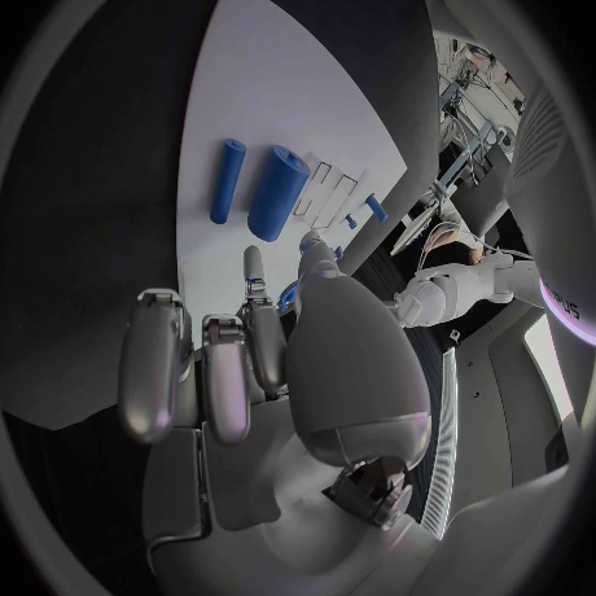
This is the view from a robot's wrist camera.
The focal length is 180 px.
camera to pixel (437,316) distance pls

33.6 centimetres

Work out how far the thick cylinder at (276,192) is from the camera's viewpoint.

11.9 centimetres

Where along the depth axis is pixel (227,306), counting from the camera?

25.8 centimetres

How far from the camera would you say pixel (241,187) is?

12.6 centimetres

What's the distance to pixel (235,141) from the camera position?

8.9 centimetres

Looking at this photo, what's the depth of pixel (223,158)?

8.9 centimetres

Checking: how far is pixel (228,149) from my camera right now?

8.5 centimetres

